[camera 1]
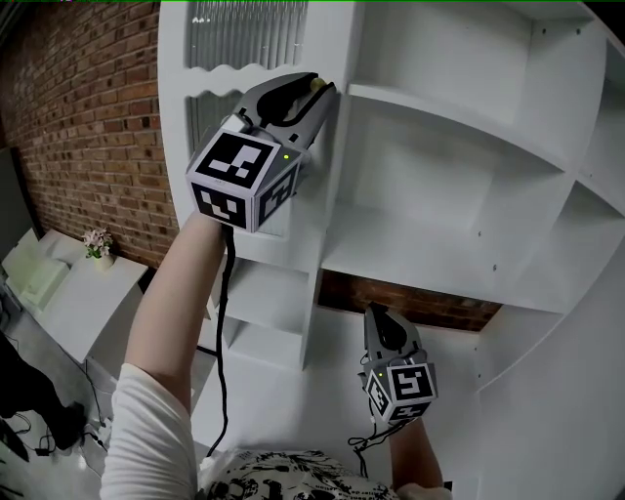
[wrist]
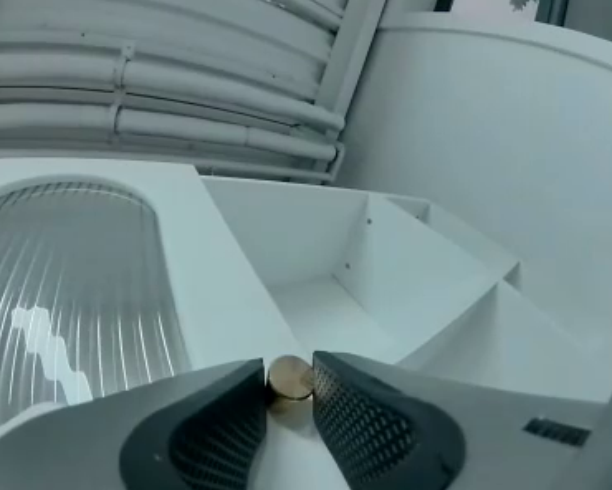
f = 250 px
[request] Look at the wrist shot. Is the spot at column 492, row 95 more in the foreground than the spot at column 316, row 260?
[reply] No
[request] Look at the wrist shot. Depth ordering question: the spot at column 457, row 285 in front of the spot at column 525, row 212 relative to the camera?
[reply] Yes
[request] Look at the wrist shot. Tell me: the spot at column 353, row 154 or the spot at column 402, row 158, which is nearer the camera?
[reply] The spot at column 402, row 158
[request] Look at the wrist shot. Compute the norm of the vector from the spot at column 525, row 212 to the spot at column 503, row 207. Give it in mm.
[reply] 82 millimetres
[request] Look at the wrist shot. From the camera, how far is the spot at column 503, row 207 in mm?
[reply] 801 millimetres
